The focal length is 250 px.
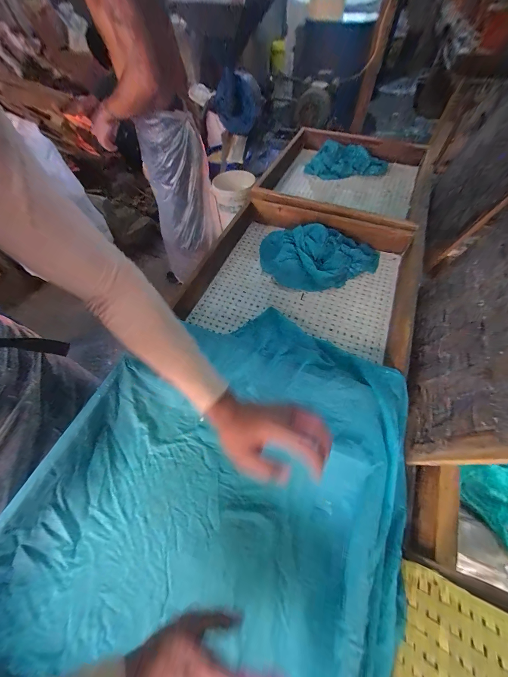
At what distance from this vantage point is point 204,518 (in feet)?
1.399

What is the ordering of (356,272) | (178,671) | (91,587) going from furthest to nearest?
(356,272), (91,587), (178,671)

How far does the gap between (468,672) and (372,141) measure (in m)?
1.351

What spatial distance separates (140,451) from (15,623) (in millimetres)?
256

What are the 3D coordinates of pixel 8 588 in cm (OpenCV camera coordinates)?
(-36.4, 37.1, 37.5)

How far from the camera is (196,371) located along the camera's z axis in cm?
35.7

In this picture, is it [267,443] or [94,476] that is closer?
[267,443]

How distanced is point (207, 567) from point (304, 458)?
0.260 metres

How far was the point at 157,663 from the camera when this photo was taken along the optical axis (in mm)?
275

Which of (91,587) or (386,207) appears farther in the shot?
(386,207)

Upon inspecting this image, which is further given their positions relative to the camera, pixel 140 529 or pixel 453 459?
pixel 140 529

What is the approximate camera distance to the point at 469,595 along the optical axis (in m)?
0.293

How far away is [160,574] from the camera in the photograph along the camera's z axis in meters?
0.389

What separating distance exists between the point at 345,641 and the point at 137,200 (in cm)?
266.5

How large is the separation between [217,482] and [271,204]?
0.751 m

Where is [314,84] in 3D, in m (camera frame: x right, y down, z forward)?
(0.369, -1.538, 1.534)

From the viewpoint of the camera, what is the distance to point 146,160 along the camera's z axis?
98.3cm

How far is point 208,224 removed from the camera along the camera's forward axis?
1.240m

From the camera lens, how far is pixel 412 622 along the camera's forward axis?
1.124ft

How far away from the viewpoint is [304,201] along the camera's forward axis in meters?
0.768

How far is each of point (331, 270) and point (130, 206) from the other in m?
1.959

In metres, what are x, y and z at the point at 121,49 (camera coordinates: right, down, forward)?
(-0.353, -0.771, 0.675)

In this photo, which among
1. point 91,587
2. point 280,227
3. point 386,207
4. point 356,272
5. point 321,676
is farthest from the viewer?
point 386,207
